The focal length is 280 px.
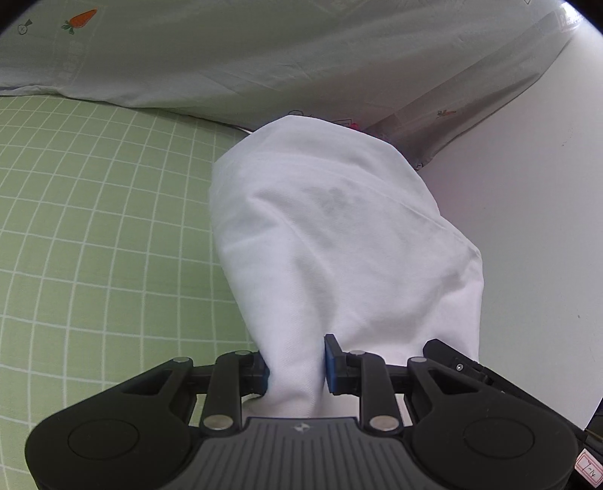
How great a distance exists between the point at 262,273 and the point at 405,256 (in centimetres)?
9.4

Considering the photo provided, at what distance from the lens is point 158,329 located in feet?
0.81

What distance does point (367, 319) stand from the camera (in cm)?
15.1

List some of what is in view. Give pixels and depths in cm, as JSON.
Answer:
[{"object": "green checked sheet", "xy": [94, 226], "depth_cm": 24.7}, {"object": "carrot-print bedcover", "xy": [226, 57], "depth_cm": 32.4}]

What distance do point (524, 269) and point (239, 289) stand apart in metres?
0.48

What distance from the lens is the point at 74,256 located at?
22.0 cm

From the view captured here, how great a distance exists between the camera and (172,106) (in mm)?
374

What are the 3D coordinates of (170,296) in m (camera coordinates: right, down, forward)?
(-0.135, 0.022, 0.270)

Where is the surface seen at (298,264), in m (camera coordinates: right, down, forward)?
(-0.001, -0.005, 0.137)

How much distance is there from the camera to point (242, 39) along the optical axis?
0.982ft

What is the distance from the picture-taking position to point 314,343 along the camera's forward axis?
4.99 inches

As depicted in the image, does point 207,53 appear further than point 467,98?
No

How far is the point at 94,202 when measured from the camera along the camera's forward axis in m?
0.26

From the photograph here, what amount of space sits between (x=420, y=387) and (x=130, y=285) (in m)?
0.27

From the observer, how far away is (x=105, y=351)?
0.20 meters

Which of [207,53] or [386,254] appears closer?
[386,254]

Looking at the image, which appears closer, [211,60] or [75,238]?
[75,238]

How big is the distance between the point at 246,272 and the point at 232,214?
3.5 cm
